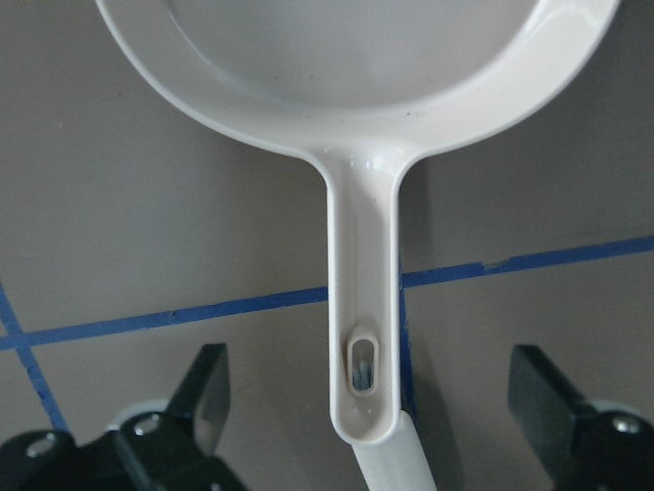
Between the point at (x=550, y=271) and the point at (x=428, y=56), the one lying at greater depth is the point at (x=550, y=271).
The camera sees the point at (x=522, y=306) at a depth of 29.1 cm.
The range from the camera to the point at (x=482, y=159) is 26.4 cm.
The image puts the point at (x=216, y=303) at a depth of 28.3 cm.
The distance from the camera to the point at (x=13, y=331) is 28.2 cm.
Judging by eye, the point at (x=22, y=267) is 26.9 cm from the camera.
